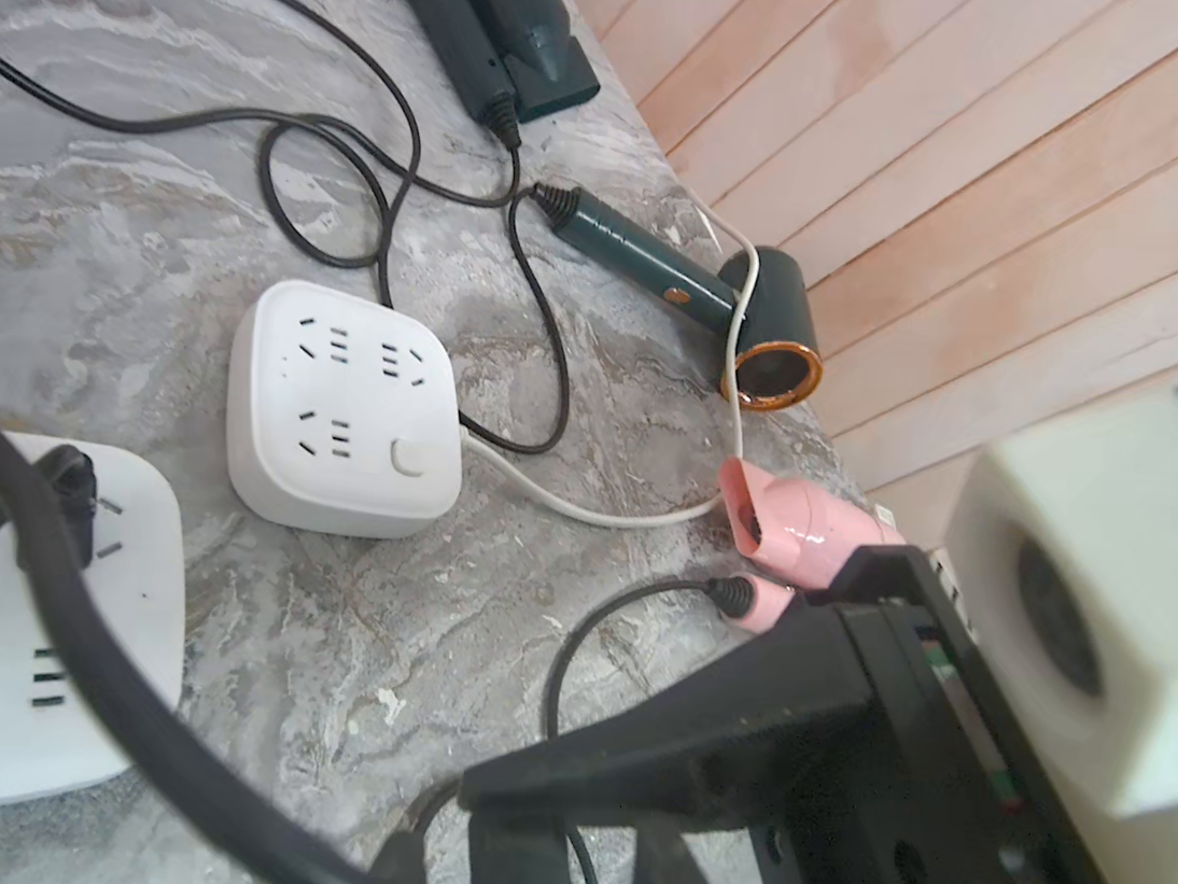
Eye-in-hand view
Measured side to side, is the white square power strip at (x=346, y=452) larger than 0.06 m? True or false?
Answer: true
